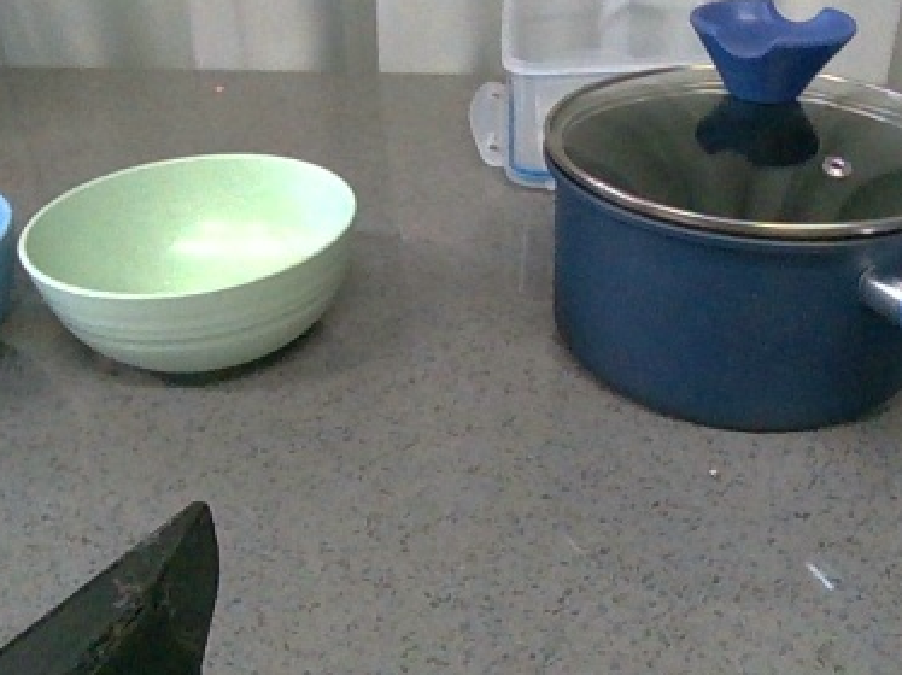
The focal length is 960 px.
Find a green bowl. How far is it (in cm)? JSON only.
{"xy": [189, 256], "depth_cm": 45.4}
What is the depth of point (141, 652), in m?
0.082
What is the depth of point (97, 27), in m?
0.764
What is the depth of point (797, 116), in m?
0.380
